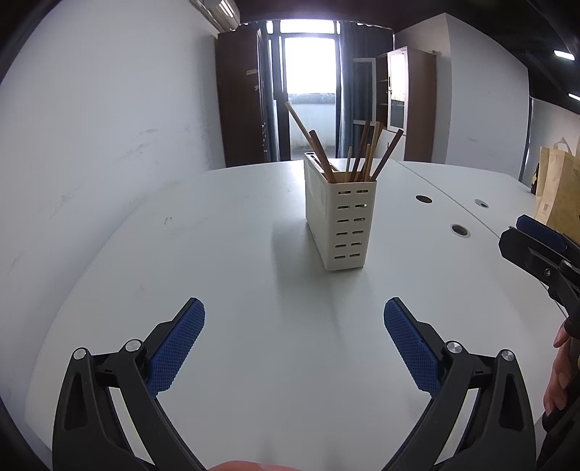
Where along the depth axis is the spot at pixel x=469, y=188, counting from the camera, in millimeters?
766mm, roughly.
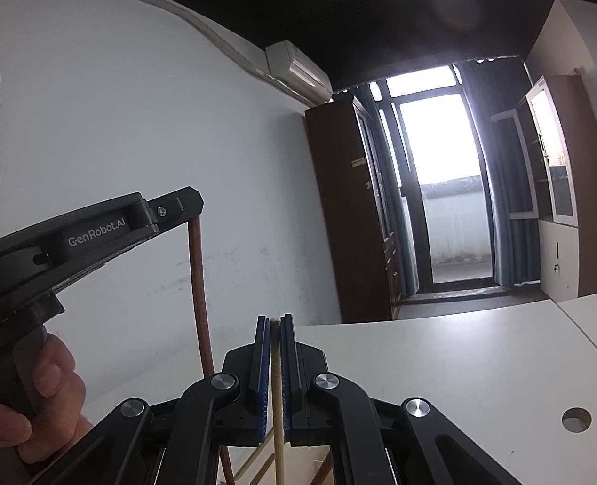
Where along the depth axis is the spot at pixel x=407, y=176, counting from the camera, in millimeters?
2905mm, roughly.
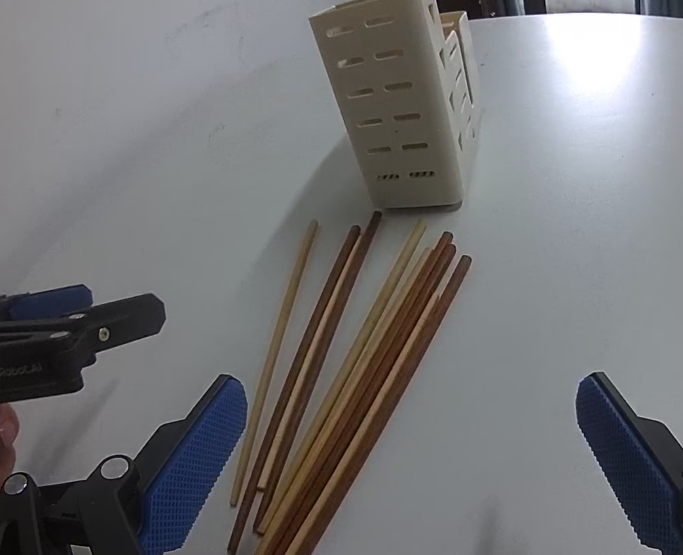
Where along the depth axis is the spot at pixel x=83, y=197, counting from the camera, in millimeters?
752mm, roughly.
